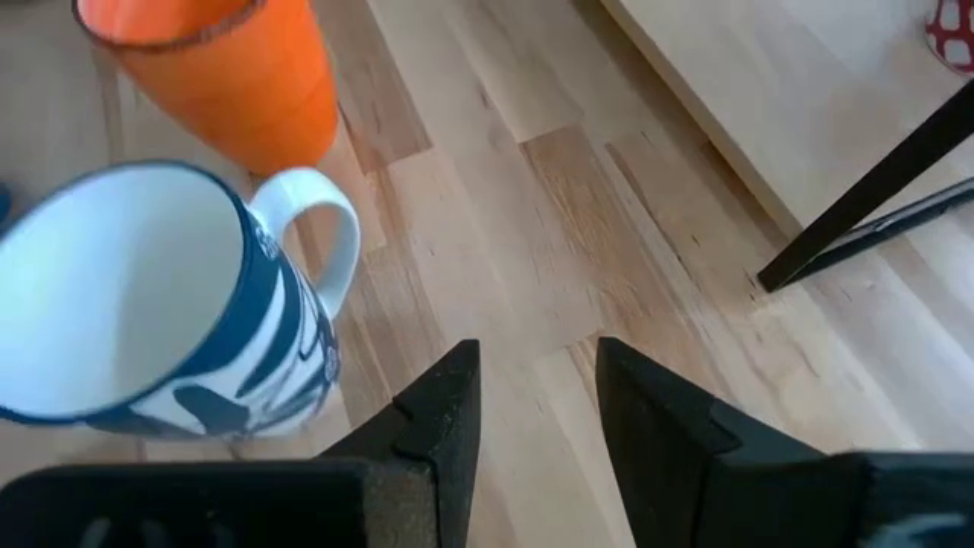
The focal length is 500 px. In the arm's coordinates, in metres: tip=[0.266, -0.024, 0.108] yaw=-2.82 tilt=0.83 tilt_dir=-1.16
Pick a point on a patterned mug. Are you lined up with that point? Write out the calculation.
Patterned mug: pixel (168, 335)
Spot straight below the gripper: (549, 441)
Error right in the image ≈ -0.132 m
Error up in the image ≈ 0.027 m
Image right, in the arm's axes = (cos(yaw), sin(yaw)) = (cos(-2.82), sin(-2.82)) = (-0.949, -0.316)
Image up, in the arm's axes = (-sin(yaw), cos(yaw)) = (0.316, -0.949)
Move = error right * image right + error up * image up = -0.132 * (-0.949, -0.316) + 0.027 * (0.316, -0.949) = (0.134, 0.016) m
New position = tip + move = (0.266, -0.024) + (0.134, 0.016) = (0.400, -0.008) m
Length of the move = sqrt(0.134^2 + 0.016^2) = 0.135 m
Lined up (within 0.02 m)? 0.135 >= 0.02, so no
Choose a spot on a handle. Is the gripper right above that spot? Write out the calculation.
Handle: pixel (299, 189)
Spot straight below the gripper: (549, 441)
Error right in the image ≈ -0.078 m
Error up in the image ≈ 0.067 m
Image right, in the arm's axes = (cos(yaw), sin(yaw)) = (cos(-2.82), sin(-2.82)) = (-0.949, -0.316)
Image up, in the arm's axes = (-sin(yaw), cos(yaw)) = (0.316, -0.949)
Move = error right * image right + error up * image up = -0.078 * (-0.949, -0.316) + 0.067 * (0.316, -0.949) = (0.095, -0.039) m
New position = tip + move = (0.266, -0.024) + (0.095, -0.039) = (0.361, -0.063) m
Length of the move = sqrt(0.095^2 + (-0.039)^2) = 0.103 m
Lined up (within 0.02 m)? 0.103 >= 0.02, so no
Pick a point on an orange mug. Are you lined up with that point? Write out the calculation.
Orange mug: pixel (224, 58)
Spot straight below the gripper: (549, 441)
Error right in the image ≈ -0.122 m
Error up in the image ≈ 0.134 m
Image right, in the arm's axes = (cos(yaw), sin(yaw)) = (cos(-2.82), sin(-2.82)) = (-0.949, -0.316)
Image up, in the arm's axes = (-sin(yaw), cos(yaw)) = (0.316, -0.949)
Move = error right * image right + error up * image up = -0.122 * (-0.949, -0.316) + 0.134 * (0.316, -0.949) = (0.158, -0.089) m
New position = tip + move = (0.266, -0.024) + (0.158, -0.089) = (0.424, -0.113) m
Length of the move = sqrt(0.158^2 + (-0.089)^2) = 0.181 m
Lined up (within 0.02 m)? 0.181 >= 0.02, so no
